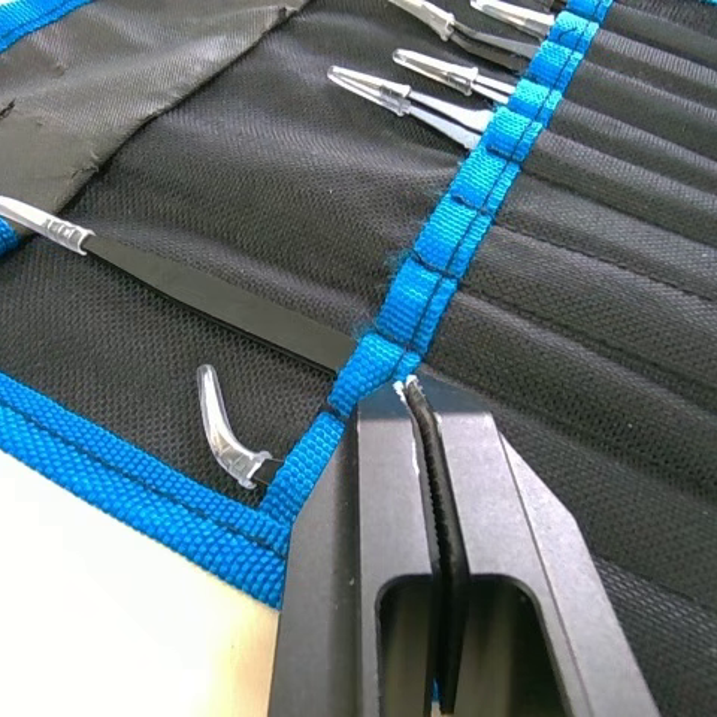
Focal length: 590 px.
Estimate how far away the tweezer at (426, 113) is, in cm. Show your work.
True size: about 3.8 cm
Opposite edges: (342, 87), (482, 131)
Apparent size = sqrt((482 - 342)^2 + (131 - 87)^2) = 147 px
Distance = focal length * true size / apparent size = 590 * 3.8 / 147 = 15.3 cm
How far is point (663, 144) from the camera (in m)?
0.16
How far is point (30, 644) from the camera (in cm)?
8.8
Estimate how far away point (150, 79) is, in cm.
14.6
